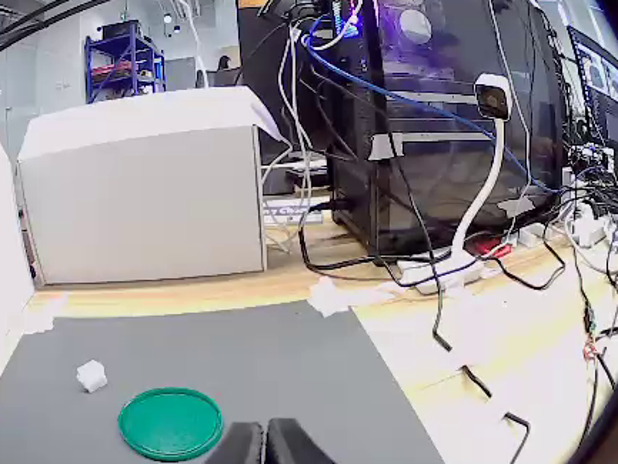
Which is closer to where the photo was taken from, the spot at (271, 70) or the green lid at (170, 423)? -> Looking at the spot at (271, 70) and the green lid at (170, 423), the camera sits closer to the green lid at (170, 423).
